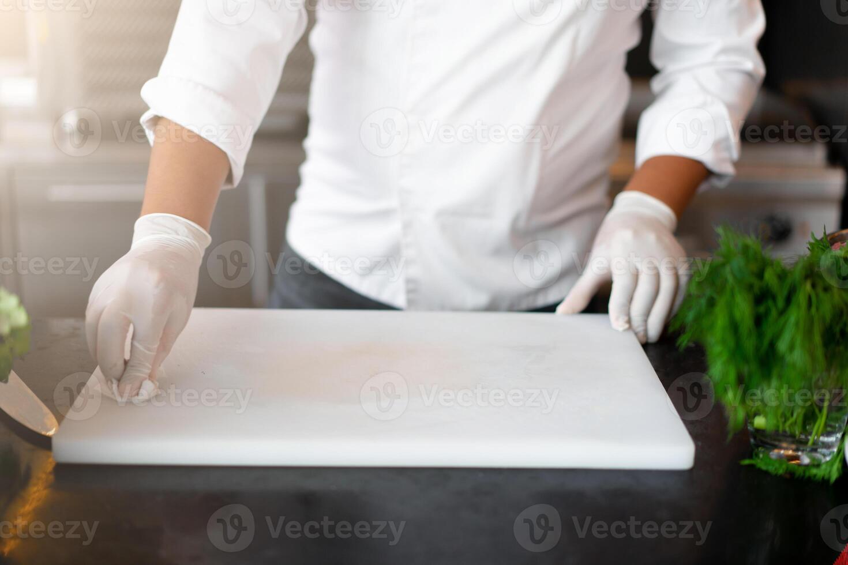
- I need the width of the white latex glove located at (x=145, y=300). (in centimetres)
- The white latex glove located at (x=145, y=300): about 8.4 cm.
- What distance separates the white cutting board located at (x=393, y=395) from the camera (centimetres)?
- Around 101.7 cm.
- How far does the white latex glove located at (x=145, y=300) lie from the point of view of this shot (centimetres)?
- Maybe 104.0 cm.
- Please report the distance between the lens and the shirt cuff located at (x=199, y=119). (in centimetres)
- 116.0 cm, roughly.
